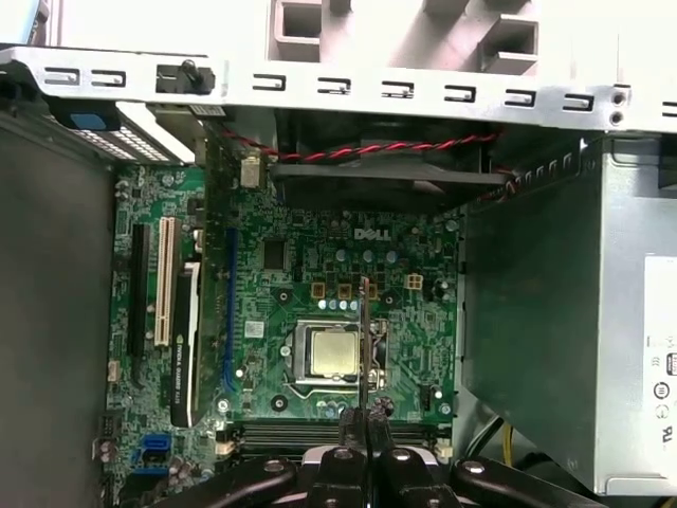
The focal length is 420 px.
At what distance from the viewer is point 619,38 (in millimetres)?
328

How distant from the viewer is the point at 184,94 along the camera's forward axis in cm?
14.1

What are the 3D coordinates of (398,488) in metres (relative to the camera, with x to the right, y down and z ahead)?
(0.013, 0.050, 0.091)

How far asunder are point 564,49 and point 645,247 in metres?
0.235

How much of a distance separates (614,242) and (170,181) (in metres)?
0.264

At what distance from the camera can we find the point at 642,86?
15.0 cm

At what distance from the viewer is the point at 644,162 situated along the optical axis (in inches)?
6.45

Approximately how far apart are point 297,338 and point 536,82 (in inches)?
8.26

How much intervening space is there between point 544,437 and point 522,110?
0.149 metres

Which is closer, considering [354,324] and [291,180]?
[291,180]

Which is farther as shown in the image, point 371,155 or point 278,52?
point 278,52

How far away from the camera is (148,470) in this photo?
0.283 metres

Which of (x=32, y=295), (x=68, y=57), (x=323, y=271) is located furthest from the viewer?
(x=323, y=271)

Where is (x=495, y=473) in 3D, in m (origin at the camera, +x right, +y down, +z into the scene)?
(0.039, 0.053, 0.102)

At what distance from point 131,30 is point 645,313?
0.362 metres

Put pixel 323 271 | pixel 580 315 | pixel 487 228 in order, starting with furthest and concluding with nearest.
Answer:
pixel 323 271, pixel 487 228, pixel 580 315

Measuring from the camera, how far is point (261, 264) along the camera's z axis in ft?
0.967

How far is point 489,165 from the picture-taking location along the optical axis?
166 millimetres

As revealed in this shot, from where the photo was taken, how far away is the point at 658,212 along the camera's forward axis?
0.164 m

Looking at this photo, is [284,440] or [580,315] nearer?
[580,315]

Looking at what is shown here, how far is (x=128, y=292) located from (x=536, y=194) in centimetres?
26.4

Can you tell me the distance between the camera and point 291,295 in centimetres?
29.6

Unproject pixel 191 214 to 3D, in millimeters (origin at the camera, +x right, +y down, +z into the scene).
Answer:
(-101, -32, 293)
